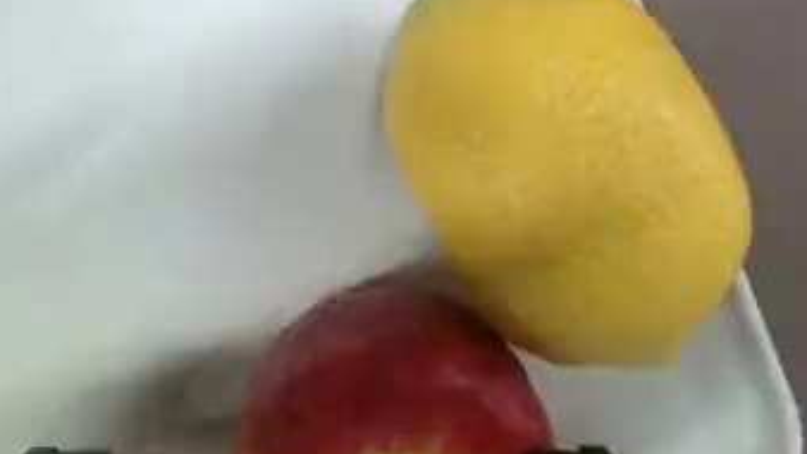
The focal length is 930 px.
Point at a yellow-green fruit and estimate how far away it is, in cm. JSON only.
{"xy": [557, 135], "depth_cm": 15.7}
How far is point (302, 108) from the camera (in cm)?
21.7
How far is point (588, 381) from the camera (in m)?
0.224
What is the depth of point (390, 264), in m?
0.222
